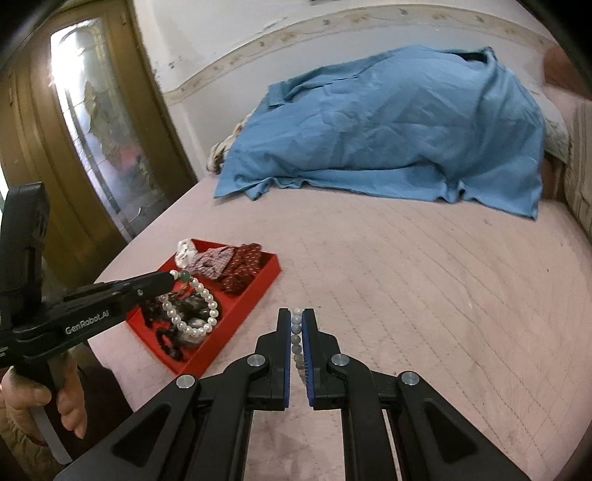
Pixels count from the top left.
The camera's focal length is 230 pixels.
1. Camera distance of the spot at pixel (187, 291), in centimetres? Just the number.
32.6
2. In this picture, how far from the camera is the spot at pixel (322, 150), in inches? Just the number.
21.2
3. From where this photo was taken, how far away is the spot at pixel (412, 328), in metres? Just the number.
0.236
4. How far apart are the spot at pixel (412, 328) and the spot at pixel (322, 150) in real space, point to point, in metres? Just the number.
0.473
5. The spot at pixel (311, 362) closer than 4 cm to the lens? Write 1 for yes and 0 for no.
0
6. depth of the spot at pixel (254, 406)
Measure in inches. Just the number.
2.5
